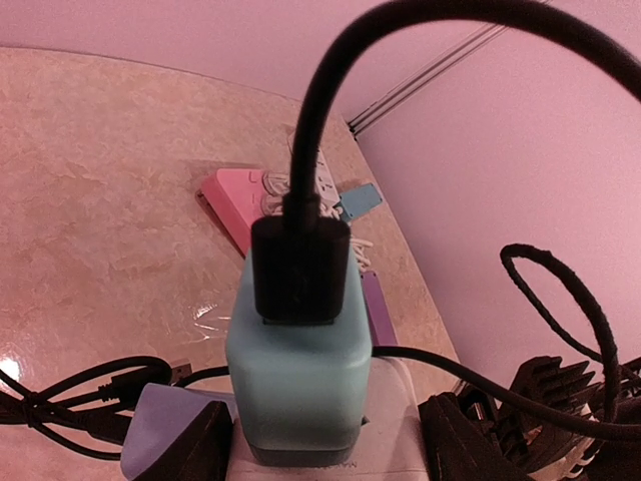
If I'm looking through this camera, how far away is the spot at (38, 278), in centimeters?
24.5 centimeters
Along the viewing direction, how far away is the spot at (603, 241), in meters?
0.587 meters
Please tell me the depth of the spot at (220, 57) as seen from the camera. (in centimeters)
52.1 centimeters
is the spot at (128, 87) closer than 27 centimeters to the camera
no
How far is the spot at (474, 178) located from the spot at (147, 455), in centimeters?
82.5 centimeters
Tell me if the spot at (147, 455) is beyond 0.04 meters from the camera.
yes
